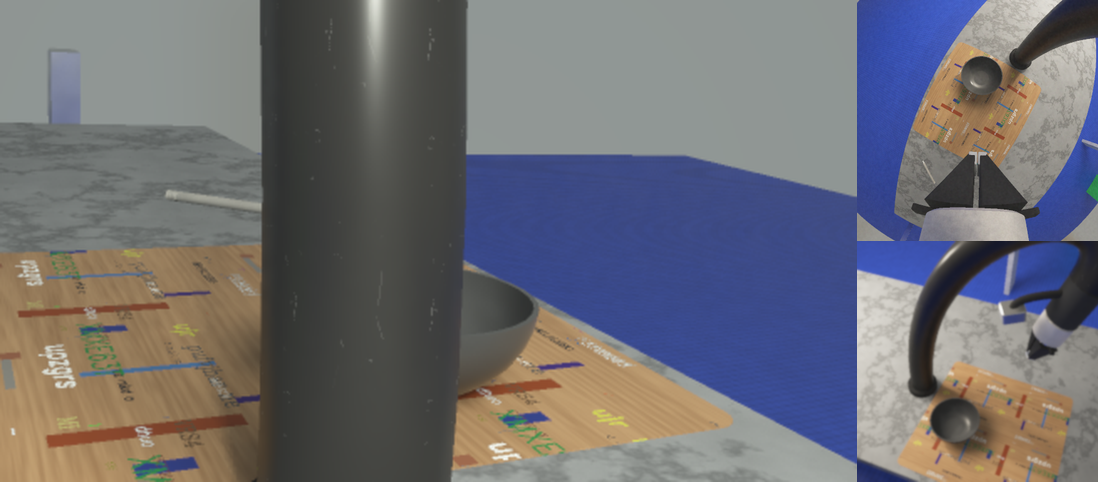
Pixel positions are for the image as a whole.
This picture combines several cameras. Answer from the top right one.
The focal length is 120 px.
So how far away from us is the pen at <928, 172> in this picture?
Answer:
About 43.2 centimeters
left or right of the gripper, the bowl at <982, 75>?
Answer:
Right
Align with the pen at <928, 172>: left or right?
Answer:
Left
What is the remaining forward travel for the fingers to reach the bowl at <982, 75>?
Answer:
About 34.0 centimeters
